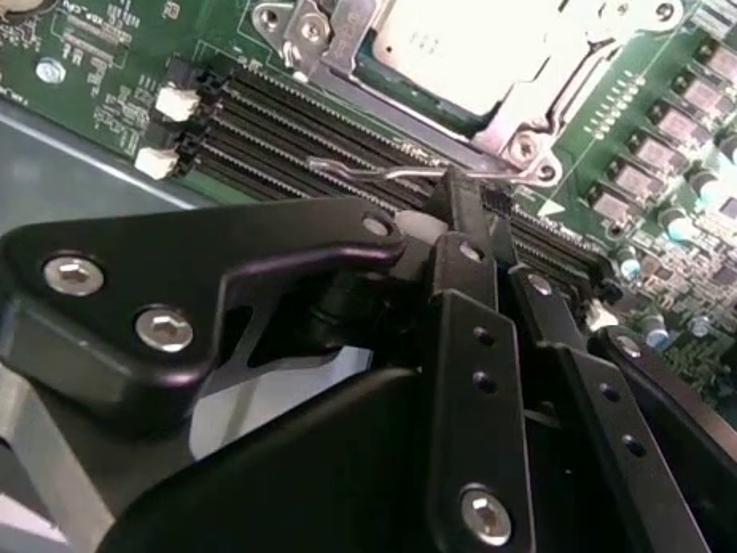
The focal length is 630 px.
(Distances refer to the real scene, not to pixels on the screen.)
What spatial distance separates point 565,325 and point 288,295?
0.050m

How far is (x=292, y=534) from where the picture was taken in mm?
63

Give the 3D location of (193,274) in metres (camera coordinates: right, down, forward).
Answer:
(-0.022, 0.000, 0.082)

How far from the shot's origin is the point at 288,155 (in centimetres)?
19.9

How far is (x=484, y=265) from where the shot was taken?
0.387ft

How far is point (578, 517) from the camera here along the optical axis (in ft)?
0.255

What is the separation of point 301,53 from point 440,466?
14.2 cm

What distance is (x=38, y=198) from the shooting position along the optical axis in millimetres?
181

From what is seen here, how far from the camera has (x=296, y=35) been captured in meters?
0.175

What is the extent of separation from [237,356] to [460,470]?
4.3 cm

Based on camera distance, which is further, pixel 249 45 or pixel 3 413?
pixel 249 45

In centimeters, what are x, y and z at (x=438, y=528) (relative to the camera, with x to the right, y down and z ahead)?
(0.7, 2.4, 6.1)

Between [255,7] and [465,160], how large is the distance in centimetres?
7.5

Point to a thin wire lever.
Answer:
[403,172]

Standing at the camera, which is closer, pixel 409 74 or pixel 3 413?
pixel 3 413

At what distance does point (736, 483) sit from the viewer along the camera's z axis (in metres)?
0.090

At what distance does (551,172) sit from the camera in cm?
19.4

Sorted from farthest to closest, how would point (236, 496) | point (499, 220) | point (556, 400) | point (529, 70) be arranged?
point (529, 70) > point (499, 220) > point (556, 400) > point (236, 496)
